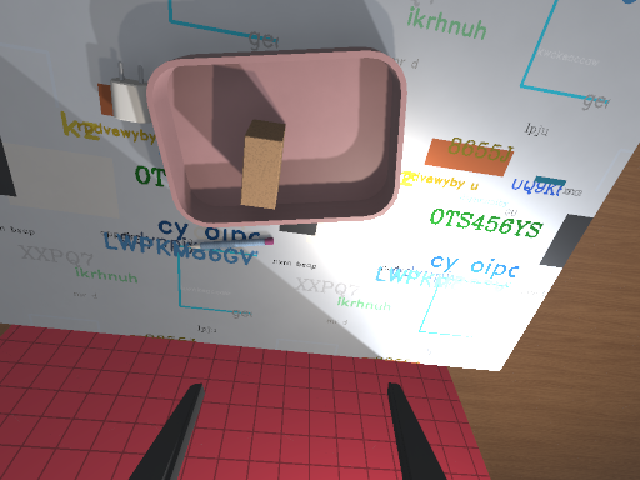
(1) How much further from the camera does the pen @ (234,244) appear to be than the box @ (261,164) (m)? A rough figure will do.
Solution: roughly 0.12m
(2) How much further from the camera does the point at (443,346) appear to be than the plug @ (130,98) (m)? A rough figure will do.
Solution: roughly 0.23m
(3) How much further from the camera does the point at (39,320) appear to be than the tray @ (320,139) (m)? A rough figure will do.
Solution: roughly 0.13m
(4) How much further from the camera does the point at (201,303) appear to be than the point at (184,165) (m)? A rough figure will do.
Solution: roughly 0.11m
(5) How much further from the camera does the point at (599,245) appear to be than the point at (438,410) (m)? A rough figure will do.
Solution: roughly 0.62m
(6) How far does the pen @ (234,244) sit from the point at (201,303) (m)? A rough figure will do.
Solution: roughly 0.12m
(7) What is the depth value of the point at (615,260) (m)? A rough figure will do.
Solution: roughly 1.42m
(8) Estimate the real-world distance between the box @ (261,164) and the point at (39,320). Answer in m. A rough figure will do.
Solution: roughly 0.45m
